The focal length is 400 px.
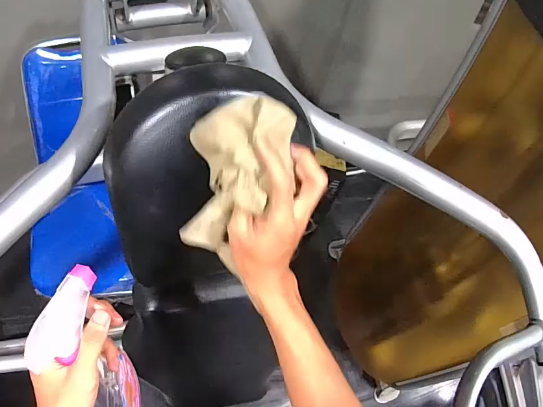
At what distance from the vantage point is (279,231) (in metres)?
0.351

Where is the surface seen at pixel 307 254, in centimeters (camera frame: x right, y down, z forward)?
(14.8, 20.0, 158.9)

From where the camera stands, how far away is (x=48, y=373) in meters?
0.243

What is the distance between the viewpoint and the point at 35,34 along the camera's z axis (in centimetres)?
88.4

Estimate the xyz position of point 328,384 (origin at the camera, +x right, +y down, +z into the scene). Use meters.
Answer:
(0.063, 0.174, 0.362)

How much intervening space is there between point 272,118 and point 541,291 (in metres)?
0.529

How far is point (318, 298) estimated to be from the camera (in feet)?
5.048

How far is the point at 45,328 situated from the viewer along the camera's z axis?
9.47 inches

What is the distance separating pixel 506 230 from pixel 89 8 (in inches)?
29.92

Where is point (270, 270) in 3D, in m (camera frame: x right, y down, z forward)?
(0.000, 0.063, 0.376)

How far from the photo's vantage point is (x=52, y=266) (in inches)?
41.27

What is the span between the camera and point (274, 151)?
332mm

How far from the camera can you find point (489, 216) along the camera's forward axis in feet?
1.806

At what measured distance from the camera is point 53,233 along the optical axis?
1076 mm
